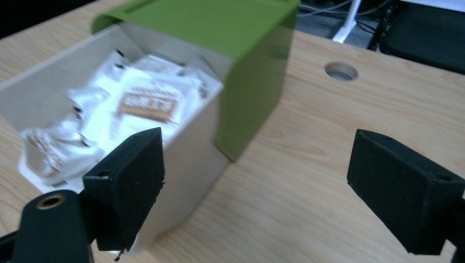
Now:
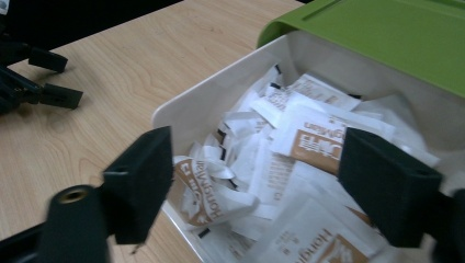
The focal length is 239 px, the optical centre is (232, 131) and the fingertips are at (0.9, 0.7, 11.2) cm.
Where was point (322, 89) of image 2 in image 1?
[157, 63]
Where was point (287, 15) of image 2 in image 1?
[115, 10]
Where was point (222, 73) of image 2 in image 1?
[63, 59]
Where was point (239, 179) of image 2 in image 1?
[88, 139]
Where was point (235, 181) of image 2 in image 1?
[85, 141]
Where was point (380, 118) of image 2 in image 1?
[194, 77]
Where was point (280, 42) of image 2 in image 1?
[115, 31]
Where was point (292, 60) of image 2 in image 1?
[135, 45]
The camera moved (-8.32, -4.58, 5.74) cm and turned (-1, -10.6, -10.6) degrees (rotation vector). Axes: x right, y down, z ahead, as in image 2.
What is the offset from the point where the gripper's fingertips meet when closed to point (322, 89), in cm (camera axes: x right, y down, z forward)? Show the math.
Match in image 1: (157, 63)
Lens distortion: small
Corrected for the turn = (157, 63) rotated by (1, 10.6, 10.6) degrees = (216, 53)
Shift in x = 216 - 322 = -106 px
Pixels from centre = 216 - 232 = -16 px
Depth = (focal length × move right - pixels from centre × move ahead) / shift = (239 × (-8.32) - (-16) × 5.74) / (-106) = (-1988.48 - (-91.84)) / (-106) = -1896.64 / (-106) = 17.9 cm
Right of the camera = (x - centre x) × depth / focal length = (322 - 232) × 17.9 / 239 = 6.7 cm
Down from the camera = (y - centre y) × depth / focal length = (89 - 131) × 17.9 / 239 = -3.1 cm
From the fingertips = (right, down, depth) - fingertips = (6.7, -3.1, 17.9) - (0.9, 0.7, 11.2) = (5.8, -3.8, 6.7) cm
Would the fingertips close on that exact spot? no
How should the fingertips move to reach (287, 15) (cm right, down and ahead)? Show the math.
Match in image 1: (115, 10)
Lens distortion: small
Corrected for the turn = (115, 10) rotated by (1, 10.6, 10.6) degrees = (187, -2)
Shift in x = 187 - 287 = -100 px
Pixels from centre = 187 - 232 = -45 px
Depth = (focal length × move right - pixels from centre × move ahead) / shift = (239 × (-8.32) - (-45) × 5.74) / (-100) = (-1988.48 - (-258.3)) / (-100) = -1730.18 / (-100) = 17.3 cm
Right of the camera = (x - centre x) × depth / focal length = (287 - 232) × 17.3 / 239 = 4.0 cm
Down from the camera = (y - centre y) × depth / focal length = (15 - 131) × 17.3 / 239 = -8.4 cm
From the fingertips = (right, down, depth) - fingertips = (4.0, -8.4, 17.3) - (0.9, 0.7, 11.2) = (3.1, -9.1, 6.1) cm
Would the fingertips close on that exact spot? no
